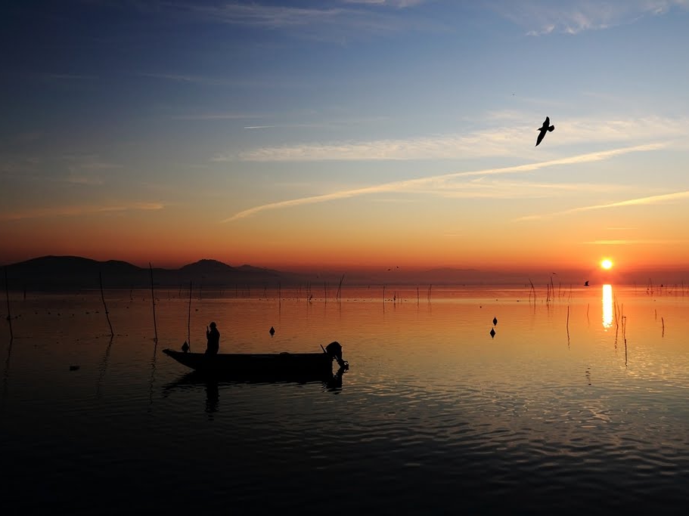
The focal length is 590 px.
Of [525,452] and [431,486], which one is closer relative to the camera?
[431,486]

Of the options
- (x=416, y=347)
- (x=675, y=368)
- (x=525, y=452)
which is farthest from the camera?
(x=416, y=347)

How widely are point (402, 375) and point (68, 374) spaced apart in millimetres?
19326

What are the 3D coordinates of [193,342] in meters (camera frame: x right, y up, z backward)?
(-13.29, -7.50, -52.75)

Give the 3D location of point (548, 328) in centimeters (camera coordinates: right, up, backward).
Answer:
(2368, -817, -6818)

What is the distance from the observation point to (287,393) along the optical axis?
29.9 meters

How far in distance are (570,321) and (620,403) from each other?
55342 mm

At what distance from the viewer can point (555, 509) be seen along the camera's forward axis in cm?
1438

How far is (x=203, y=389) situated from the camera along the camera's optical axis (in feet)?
102

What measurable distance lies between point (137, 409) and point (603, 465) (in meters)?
18.5

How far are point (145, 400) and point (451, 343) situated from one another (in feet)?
99.6

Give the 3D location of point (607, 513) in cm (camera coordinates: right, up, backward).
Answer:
(635, -617, -1415)

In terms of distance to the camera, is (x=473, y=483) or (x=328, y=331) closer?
(x=473, y=483)

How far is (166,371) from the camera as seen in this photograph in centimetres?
3644

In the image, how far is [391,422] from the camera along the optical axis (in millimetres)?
23210

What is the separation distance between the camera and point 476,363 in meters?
39.3

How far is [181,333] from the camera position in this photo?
60.1 meters

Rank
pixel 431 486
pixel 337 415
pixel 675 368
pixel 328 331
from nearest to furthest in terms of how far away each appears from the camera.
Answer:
pixel 431 486 < pixel 337 415 < pixel 675 368 < pixel 328 331

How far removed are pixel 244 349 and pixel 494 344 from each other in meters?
21.1

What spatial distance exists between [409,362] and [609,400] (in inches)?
579

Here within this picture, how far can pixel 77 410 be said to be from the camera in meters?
25.3

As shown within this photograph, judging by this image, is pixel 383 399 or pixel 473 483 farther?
pixel 383 399

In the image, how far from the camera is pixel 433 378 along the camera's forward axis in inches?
1319
